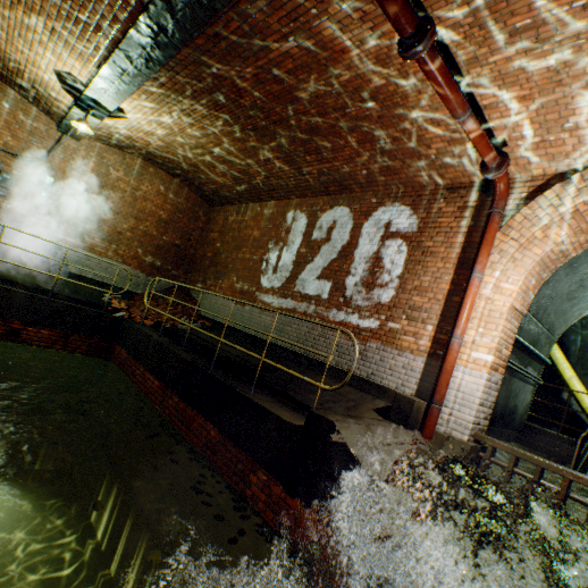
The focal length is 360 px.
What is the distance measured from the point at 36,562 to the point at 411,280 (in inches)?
354

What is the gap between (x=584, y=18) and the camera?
367cm

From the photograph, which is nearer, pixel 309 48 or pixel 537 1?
pixel 537 1

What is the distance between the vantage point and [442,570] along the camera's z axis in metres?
3.01

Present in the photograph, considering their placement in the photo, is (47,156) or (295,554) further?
(47,156)

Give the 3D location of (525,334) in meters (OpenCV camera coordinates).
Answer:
(5.00, 0.90, 7.88)

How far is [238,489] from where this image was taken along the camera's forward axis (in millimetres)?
4754

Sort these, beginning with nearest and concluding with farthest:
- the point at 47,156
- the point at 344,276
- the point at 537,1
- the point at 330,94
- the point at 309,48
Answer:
1. the point at 537,1
2. the point at 309,48
3. the point at 330,94
4. the point at 344,276
5. the point at 47,156

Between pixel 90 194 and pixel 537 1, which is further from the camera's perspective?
pixel 90 194

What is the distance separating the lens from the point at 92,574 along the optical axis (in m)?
6.49

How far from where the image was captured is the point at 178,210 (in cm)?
1272

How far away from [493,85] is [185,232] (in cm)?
1038

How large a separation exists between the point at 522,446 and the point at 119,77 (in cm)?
1105

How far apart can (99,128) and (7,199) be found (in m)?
3.10

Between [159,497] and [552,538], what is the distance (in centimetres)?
571

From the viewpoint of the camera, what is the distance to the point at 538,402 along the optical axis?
53.1 ft

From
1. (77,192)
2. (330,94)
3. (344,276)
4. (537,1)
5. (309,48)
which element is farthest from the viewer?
(77,192)

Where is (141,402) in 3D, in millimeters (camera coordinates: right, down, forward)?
(-3292, 2354, 7648)

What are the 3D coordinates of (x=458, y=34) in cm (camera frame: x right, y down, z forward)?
(181, -285, 424)

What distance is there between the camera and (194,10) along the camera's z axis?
14.8 ft

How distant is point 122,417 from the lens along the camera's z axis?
8121mm

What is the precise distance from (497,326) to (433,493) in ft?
9.06

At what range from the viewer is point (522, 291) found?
5.45 m
